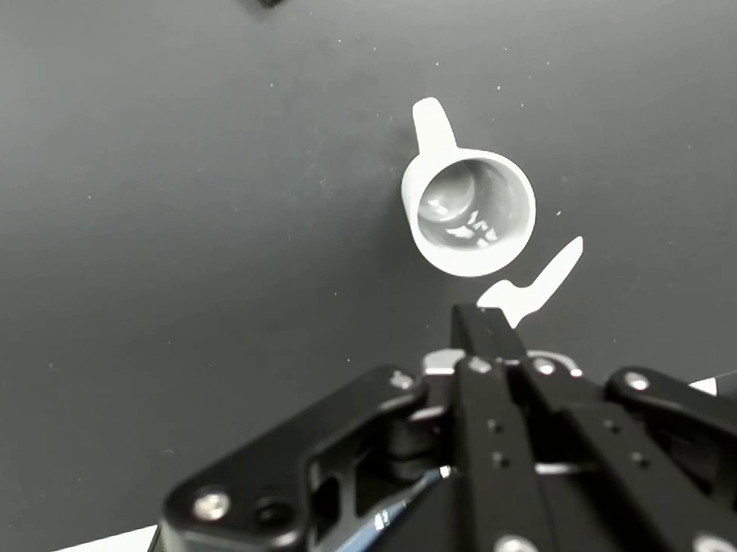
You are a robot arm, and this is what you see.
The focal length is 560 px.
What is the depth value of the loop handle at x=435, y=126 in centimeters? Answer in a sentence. The camera is 38.7 centimetres from the loop handle at x=435, y=126.
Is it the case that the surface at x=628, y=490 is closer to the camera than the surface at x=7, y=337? yes
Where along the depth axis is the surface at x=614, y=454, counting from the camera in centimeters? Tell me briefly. Close to 9.0 centimetres.
